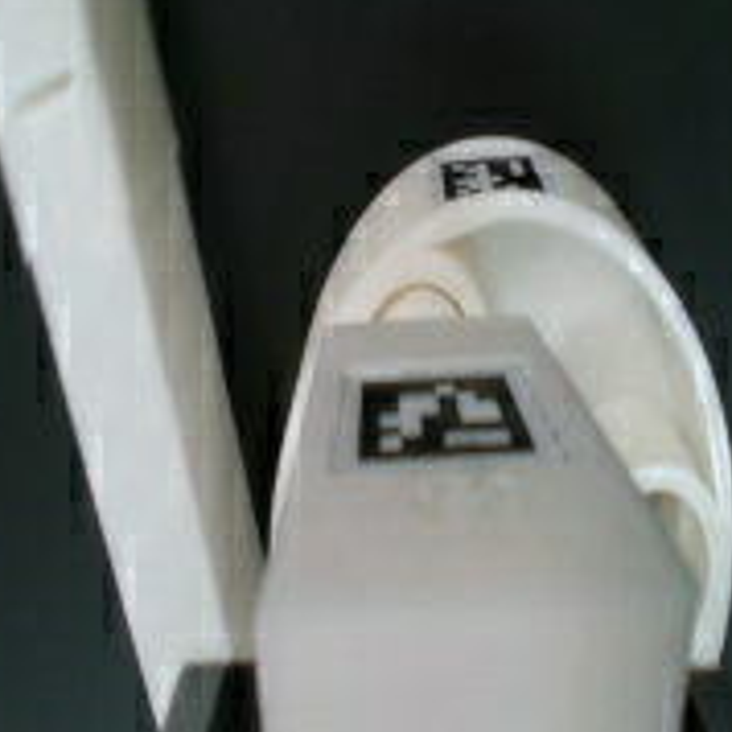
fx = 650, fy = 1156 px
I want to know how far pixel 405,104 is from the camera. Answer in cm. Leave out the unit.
15.1

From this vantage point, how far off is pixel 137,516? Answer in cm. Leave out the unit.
14.2

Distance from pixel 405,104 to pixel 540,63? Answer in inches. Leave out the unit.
1.2

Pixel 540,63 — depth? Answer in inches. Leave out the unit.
5.8

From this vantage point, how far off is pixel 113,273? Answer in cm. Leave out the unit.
13.0

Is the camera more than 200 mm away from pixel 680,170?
No

